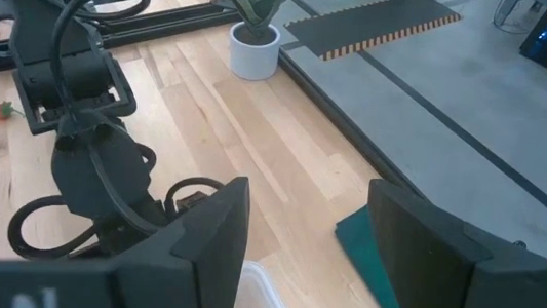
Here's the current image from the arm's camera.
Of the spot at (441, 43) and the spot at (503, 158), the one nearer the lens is the spot at (503, 158).
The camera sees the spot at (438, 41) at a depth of 8.3 feet.
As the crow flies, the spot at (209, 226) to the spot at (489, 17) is 11.8 feet.
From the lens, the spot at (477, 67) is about 7.6 feet away.
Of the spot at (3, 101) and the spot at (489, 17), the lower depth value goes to the spot at (3, 101).
